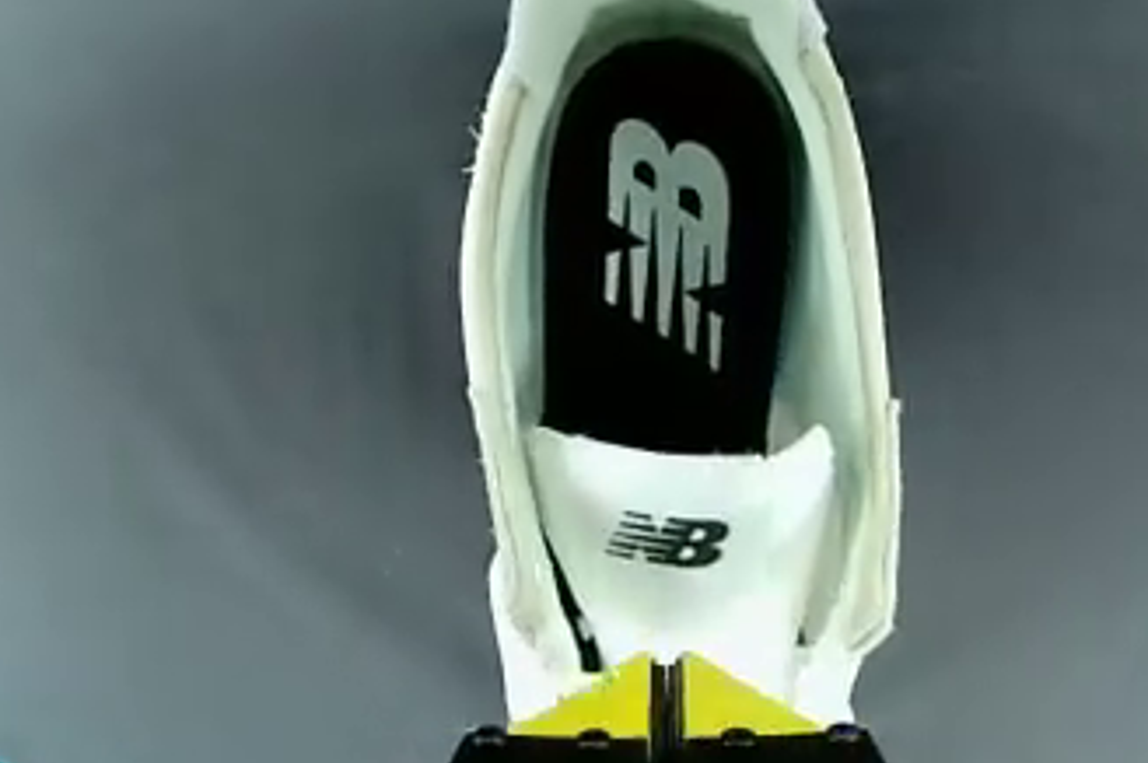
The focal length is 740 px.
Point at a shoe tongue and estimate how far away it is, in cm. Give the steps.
Position in the image: (687, 551)
Edges: (558, 563), (813, 563)
Apparent span = 813 − 558 = 255 px
Physical span ≈ 4.7 cm
Depth = focal length × physical span ÷ apparent span = 740 × 4.7 ÷ 255 = 13.6 cm
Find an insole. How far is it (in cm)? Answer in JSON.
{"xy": [670, 162], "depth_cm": 16.6}
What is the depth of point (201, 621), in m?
0.24
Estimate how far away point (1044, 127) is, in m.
0.20
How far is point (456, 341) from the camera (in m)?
0.22
